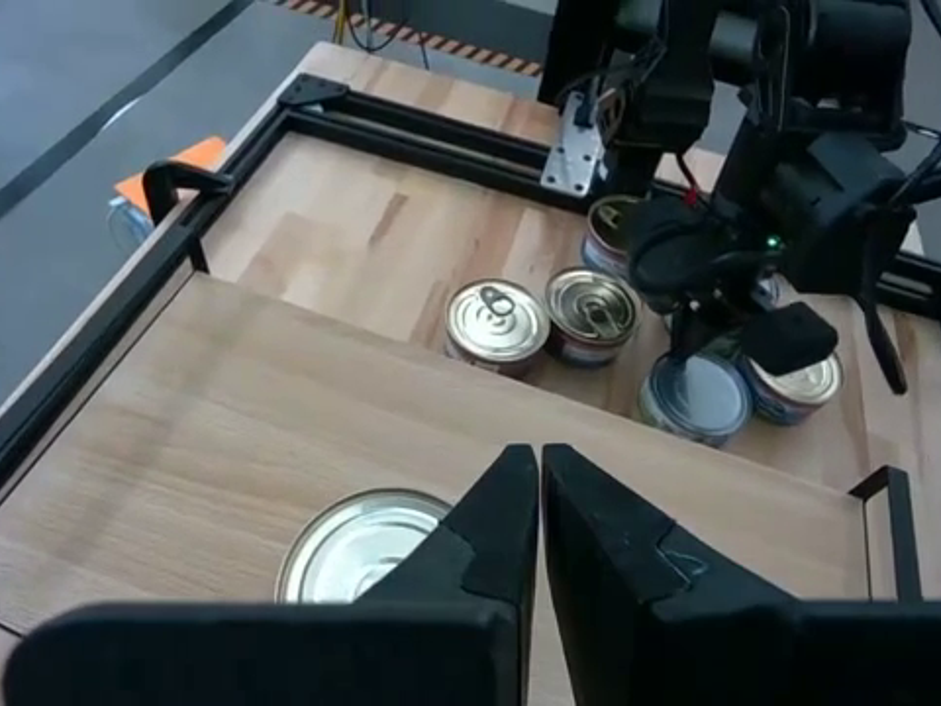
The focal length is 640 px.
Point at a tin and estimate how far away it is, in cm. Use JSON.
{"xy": [496, 314], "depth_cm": 51.9}
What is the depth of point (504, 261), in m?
0.62
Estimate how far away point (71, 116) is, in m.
1.87
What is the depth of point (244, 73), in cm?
211.5
